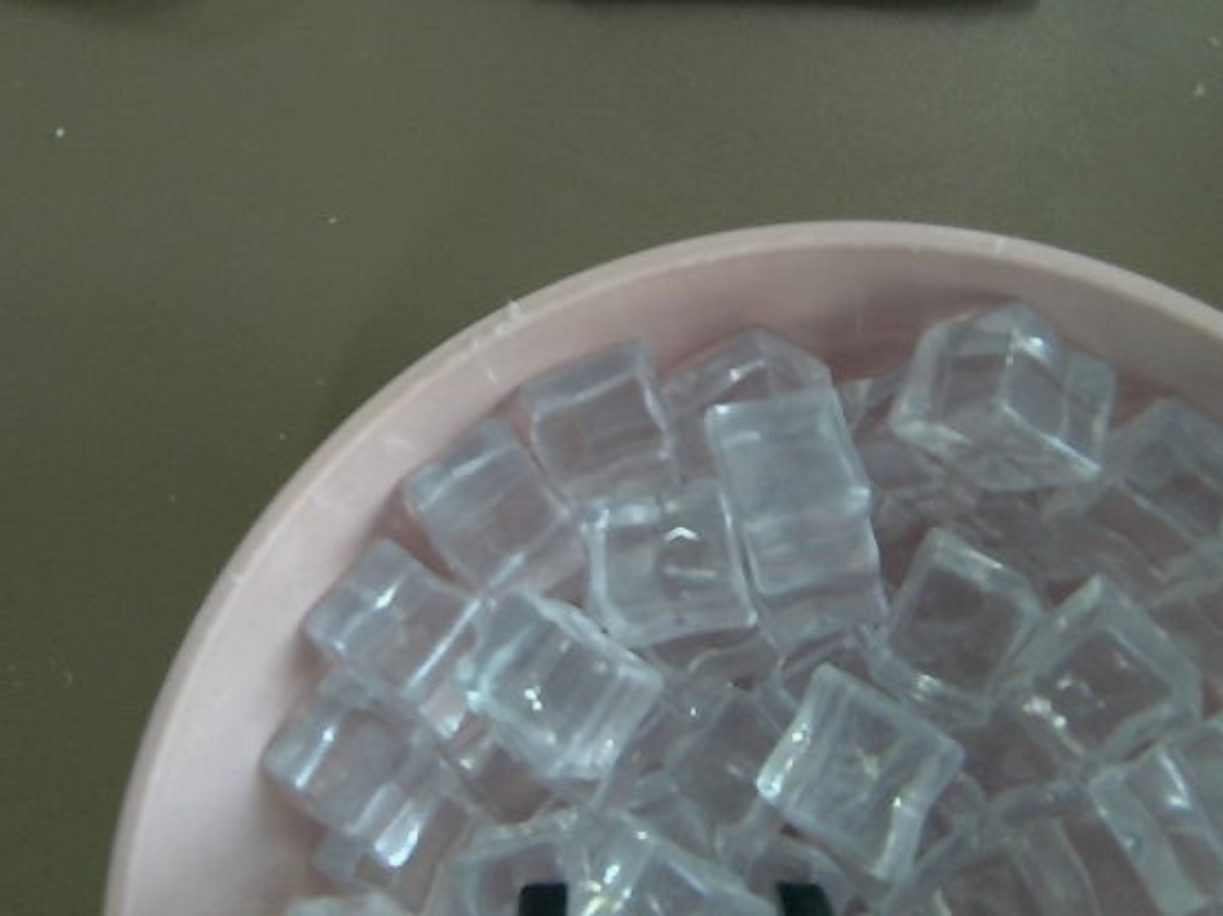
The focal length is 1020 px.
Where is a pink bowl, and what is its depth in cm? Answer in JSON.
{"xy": [210, 844], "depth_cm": 15.2}
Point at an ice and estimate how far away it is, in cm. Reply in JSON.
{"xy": [1001, 398], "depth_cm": 15.0}
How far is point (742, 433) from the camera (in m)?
0.158
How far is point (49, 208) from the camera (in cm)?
25.6
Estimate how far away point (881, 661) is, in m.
0.168
